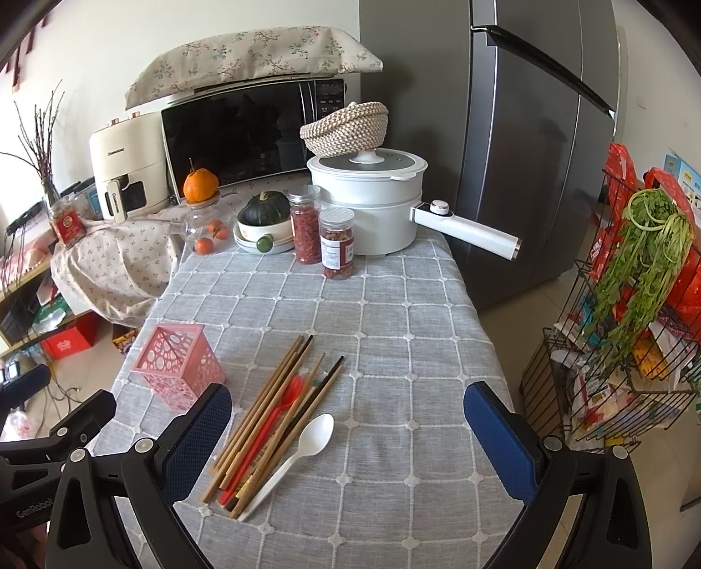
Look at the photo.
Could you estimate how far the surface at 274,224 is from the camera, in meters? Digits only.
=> 0.52
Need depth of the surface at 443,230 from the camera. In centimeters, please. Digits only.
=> 48
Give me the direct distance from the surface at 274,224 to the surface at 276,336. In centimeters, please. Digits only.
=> 23
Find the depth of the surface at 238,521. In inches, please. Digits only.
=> 8
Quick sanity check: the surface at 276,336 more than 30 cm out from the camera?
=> Yes.
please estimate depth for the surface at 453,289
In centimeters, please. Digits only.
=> 47
